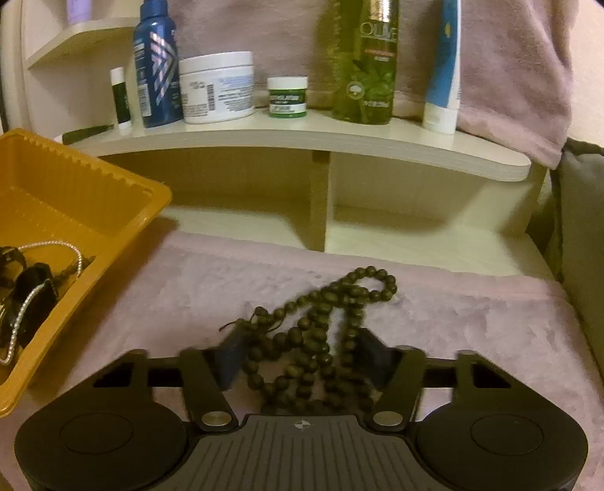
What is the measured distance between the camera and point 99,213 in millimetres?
226

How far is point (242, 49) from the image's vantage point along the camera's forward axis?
0.218 metres

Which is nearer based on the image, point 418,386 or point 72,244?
point 418,386

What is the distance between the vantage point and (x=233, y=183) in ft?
1.041

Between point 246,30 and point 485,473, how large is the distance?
304 mm

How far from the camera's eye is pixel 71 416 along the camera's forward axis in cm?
4.2

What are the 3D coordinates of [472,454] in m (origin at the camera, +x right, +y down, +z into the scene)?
(0.033, 0.039, 0.038)

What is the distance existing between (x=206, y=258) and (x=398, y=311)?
150 millimetres

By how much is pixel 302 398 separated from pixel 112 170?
23.7cm

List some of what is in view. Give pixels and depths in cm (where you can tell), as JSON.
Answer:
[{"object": "pink towel", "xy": [517, 53]}, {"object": "pink cloth", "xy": [478, 326], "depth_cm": 16.5}, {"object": "pearl chain", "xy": [23, 309]}, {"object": "tray", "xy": [88, 198], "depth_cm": 22.1}, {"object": "dark wooden bead necklace", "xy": [322, 326]}, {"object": "grey cushion", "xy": [587, 248]}]

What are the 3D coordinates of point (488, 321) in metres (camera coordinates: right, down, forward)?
(0.129, 0.050, 0.167)

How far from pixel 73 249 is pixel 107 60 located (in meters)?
0.242

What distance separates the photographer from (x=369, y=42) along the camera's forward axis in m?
0.162

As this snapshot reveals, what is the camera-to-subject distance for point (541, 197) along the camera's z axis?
24.0 cm

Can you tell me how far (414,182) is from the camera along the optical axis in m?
0.272

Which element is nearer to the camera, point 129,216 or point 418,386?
point 418,386

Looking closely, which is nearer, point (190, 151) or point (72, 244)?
point (72, 244)

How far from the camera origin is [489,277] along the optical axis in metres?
0.204
